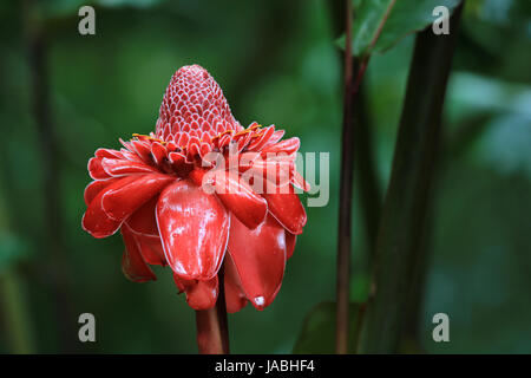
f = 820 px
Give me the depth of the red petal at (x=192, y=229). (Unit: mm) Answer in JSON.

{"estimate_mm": 437}

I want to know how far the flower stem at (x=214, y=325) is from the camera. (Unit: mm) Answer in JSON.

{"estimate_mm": 472}

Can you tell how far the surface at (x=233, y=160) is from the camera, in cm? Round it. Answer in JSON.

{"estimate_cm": 46}

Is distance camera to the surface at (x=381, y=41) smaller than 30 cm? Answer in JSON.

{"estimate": false}

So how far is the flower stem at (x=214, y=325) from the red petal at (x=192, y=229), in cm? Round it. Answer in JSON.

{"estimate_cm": 7}

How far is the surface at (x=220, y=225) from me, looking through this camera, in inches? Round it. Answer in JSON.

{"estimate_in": 17}

